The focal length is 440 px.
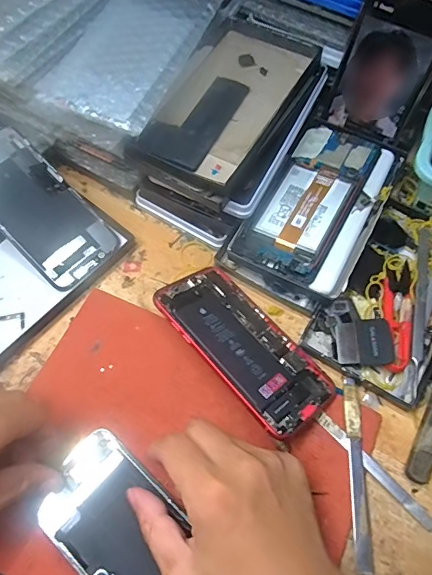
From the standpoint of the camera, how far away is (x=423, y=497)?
31.2cm

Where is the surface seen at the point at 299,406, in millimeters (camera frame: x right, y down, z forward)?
(61, 87, 318)

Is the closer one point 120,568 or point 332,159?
point 120,568

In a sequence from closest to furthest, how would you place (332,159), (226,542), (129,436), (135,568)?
(226,542), (135,568), (129,436), (332,159)

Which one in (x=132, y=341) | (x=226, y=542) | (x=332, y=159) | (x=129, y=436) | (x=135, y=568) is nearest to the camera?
(x=226, y=542)

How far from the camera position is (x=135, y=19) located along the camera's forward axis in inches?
14.02

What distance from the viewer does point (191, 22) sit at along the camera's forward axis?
0.36 meters

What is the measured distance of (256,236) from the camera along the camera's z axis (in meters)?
0.37

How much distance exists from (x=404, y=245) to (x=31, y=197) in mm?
331

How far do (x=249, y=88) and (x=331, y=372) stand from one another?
24.9cm

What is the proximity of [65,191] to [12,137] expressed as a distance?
6.4 centimetres

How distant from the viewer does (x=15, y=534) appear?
0.29 meters

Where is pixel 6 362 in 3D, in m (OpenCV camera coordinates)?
(-0.167, 0.060, 0.349)

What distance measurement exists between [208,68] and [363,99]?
0.465ft

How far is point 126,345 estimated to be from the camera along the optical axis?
1.164ft

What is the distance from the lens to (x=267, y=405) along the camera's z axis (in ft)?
1.02

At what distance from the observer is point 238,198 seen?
1.177 ft

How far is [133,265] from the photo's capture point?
39.3 cm

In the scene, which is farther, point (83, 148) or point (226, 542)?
point (83, 148)

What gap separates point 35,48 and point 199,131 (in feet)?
0.47

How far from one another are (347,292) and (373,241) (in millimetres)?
58

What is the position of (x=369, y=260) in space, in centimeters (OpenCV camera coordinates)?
(13.6, -2.4, 38.7)

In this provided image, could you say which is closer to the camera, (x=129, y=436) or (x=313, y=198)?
(x=129, y=436)
